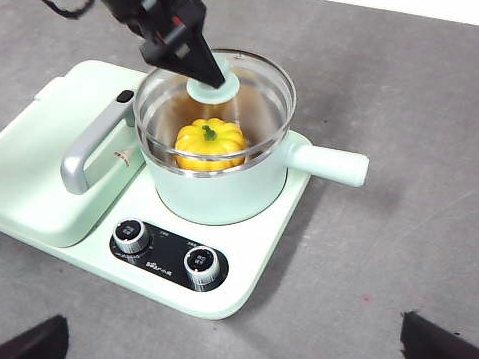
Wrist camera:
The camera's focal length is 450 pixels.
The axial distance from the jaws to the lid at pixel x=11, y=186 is 37cm.
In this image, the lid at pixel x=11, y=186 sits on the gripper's left.
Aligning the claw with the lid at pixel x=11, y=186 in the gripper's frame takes 24cm to the left and 7cm down.
